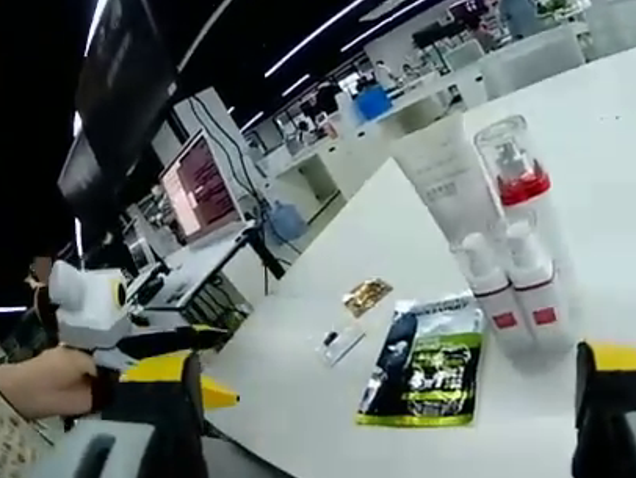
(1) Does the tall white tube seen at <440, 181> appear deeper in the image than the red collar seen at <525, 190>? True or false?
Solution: True.
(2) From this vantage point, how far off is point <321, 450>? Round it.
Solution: About 27 cm.
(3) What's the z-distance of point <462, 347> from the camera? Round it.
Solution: About 26 cm.
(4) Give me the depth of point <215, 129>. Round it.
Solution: About 404 cm.
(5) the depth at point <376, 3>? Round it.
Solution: About 400 cm.
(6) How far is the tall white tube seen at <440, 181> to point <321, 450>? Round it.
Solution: About 26 cm.
